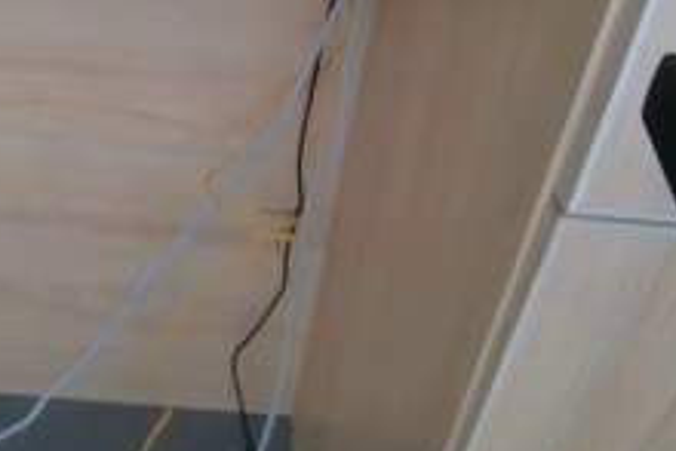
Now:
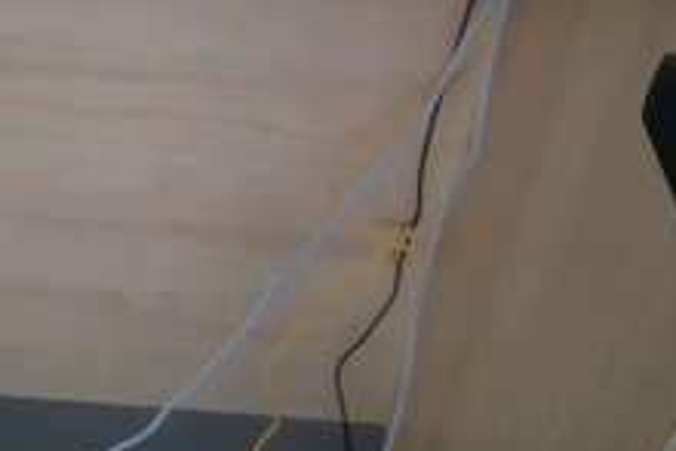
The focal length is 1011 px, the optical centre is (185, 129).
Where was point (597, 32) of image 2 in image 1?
[422, 15]
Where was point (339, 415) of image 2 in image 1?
[236, 405]
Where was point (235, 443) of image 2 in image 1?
[128, 433]
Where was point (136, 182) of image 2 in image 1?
[20, 170]
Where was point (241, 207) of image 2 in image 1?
[125, 195]
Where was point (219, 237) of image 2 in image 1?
[107, 226]
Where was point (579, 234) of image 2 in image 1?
[406, 218]
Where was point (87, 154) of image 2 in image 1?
out of view
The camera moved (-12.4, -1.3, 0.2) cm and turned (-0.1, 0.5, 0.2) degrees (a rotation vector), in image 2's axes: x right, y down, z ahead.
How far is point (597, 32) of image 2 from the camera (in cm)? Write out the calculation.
Match in image 1: (422, 15)
Lens distortion: small
Without the rotation = (422, 15) rotated by (0.1, -0.5, -0.2) degrees = (412, 13)
Parallax in x = 412 - 597 = -185 px
Pixels from centre = 412 - 185 = 227 px
Depth = (focal length · move right - pixels from centre · move ahead) / parallax = (1011 · (-12.4) - 227 · 0.2) / (-185) = (-12536.4 - 45.4) / (-185) = -12581.8 / (-185) = 68.0 cm
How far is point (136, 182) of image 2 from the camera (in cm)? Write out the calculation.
Match in image 1: (20, 170)
Lens distortion: small
Without the rotation = (20, 170) rotated by (0.1, -0.5, -0.2) degrees = (11, 169)
Parallax in x = 11 - 136 = -125 px
Pixels from centre = 11 - 185 = -174 px
Depth = (focal length · move right - pixels from centre · move ahead) / parallax = (1011 · (-12.4) - (-174) · 0.2) / (-125) = (-12536.4 - (-34.8)) / (-125) = -12501.6 / (-125) = 100.0 cm
